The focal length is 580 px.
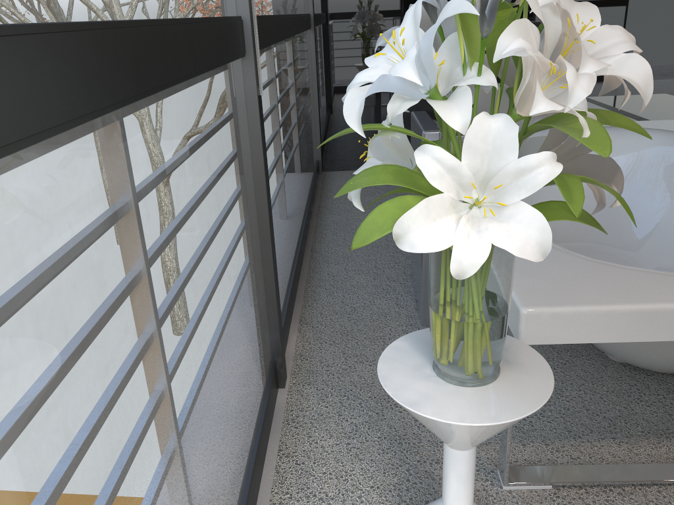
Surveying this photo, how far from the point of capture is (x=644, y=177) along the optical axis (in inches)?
106

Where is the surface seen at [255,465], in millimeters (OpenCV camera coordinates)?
(-195, 525, 1397)

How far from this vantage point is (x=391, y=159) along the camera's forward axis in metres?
0.92

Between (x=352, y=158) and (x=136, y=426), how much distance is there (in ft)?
7.51

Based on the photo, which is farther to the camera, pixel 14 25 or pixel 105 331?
pixel 105 331

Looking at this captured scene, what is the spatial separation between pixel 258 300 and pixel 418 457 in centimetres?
95

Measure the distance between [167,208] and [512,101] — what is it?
7.96 meters

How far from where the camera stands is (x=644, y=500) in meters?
1.35

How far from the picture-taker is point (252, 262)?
228 centimetres

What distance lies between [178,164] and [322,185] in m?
1.37

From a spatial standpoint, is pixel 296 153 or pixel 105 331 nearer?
pixel 105 331

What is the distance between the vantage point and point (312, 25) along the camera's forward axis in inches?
152

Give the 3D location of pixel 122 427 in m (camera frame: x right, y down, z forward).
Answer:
(-0.62, 0.52, 1.69)

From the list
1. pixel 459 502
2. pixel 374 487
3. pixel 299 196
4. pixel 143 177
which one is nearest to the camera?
pixel 459 502

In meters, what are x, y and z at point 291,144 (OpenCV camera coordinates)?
(-0.28, -0.65, 3.68)

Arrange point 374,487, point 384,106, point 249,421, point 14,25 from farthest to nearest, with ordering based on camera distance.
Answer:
point 384,106 > point 249,421 > point 374,487 > point 14,25

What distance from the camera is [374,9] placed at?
387 cm

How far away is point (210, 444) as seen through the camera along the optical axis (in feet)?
8.03

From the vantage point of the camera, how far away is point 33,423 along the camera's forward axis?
5.84 ft

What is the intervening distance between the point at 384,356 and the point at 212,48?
664 mm

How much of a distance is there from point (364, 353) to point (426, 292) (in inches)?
12.4

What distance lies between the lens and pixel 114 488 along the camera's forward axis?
10.2ft
